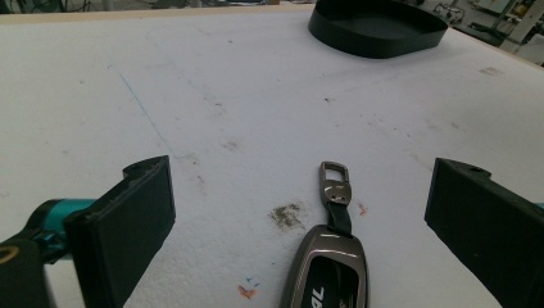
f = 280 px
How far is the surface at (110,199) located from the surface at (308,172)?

about 16.4 cm

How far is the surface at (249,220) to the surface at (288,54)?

about 25.9 cm

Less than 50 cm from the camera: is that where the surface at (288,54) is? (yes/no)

yes

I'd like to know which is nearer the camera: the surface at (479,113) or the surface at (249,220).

the surface at (249,220)

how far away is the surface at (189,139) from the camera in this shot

about 21.9 cm

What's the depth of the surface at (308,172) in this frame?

about 21.6 cm

